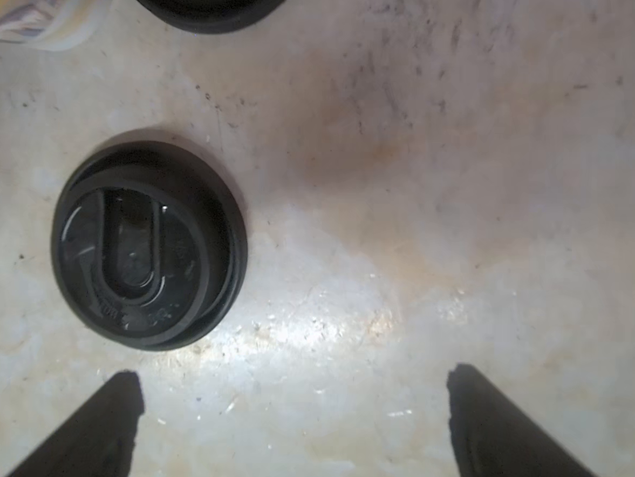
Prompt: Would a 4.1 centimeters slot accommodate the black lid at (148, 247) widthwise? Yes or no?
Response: no

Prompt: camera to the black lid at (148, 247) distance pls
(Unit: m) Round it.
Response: Somewhere near 0.16 meters.

